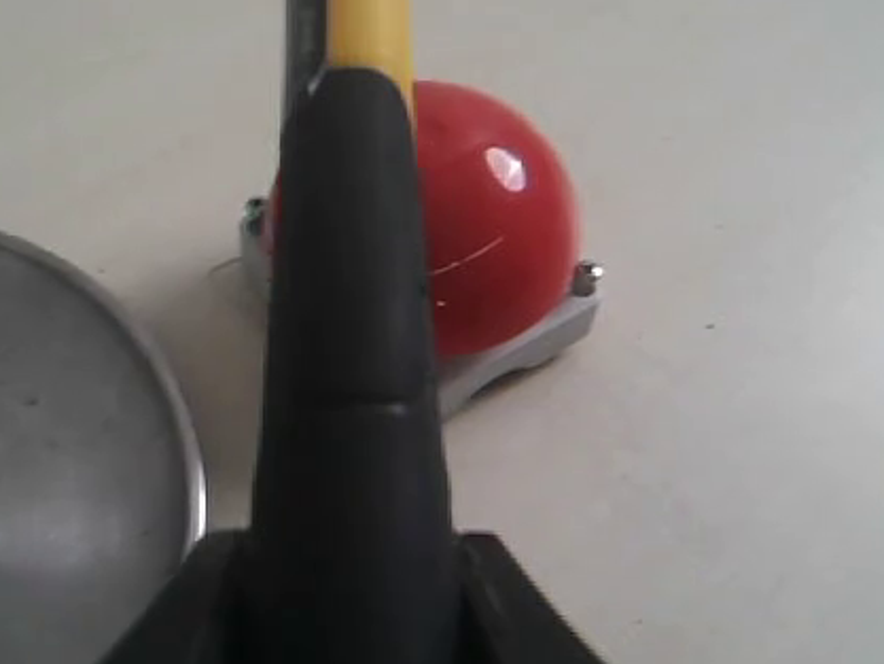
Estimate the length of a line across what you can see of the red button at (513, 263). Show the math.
True size: about 8.0 cm
Endpoints: (499, 100), (523, 370)
Apparent size = sqrt((523 - 499)^2 + (370 - 100)^2) = 271 px
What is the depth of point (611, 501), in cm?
30.2
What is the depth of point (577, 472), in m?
0.307
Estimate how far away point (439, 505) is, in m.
0.095
